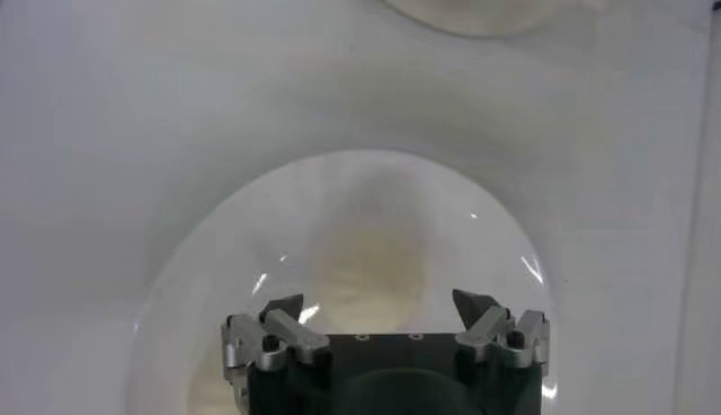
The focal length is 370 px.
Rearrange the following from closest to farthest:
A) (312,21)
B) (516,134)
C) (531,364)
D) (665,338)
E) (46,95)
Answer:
(531,364), (46,95), (312,21), (516,134), (665,338)

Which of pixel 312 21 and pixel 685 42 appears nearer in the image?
pixel 312 21

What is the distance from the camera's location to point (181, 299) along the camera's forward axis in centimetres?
23.3

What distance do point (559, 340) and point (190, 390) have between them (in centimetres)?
29.8

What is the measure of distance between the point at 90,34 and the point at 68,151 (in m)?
0.075

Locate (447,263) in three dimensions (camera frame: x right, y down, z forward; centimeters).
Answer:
(6.5, 3.8, 28.6)

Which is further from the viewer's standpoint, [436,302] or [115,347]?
[436,302]

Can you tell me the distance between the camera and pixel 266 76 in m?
0.259

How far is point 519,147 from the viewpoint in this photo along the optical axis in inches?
12.44

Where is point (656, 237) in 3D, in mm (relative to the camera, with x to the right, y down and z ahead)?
(286, 22, 358)

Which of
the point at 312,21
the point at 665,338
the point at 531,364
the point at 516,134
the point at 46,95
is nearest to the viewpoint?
the point at 531,364

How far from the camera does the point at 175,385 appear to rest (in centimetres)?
23.6

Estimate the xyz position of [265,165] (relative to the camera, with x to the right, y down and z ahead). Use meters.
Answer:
(-0.068, -0.034, 0.258)

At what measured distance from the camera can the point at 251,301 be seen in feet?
0.818

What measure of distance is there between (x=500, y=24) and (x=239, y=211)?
0.854 ft

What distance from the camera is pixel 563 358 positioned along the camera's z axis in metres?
0.326

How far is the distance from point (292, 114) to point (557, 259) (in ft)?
0.837

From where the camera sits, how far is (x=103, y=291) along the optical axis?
230 millimetres

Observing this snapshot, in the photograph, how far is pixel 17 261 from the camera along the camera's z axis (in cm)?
21.8

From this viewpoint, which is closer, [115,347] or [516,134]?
[115,347]

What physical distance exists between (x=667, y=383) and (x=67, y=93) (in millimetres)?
555

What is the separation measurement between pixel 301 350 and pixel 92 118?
202 mm

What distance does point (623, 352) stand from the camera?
346 mm
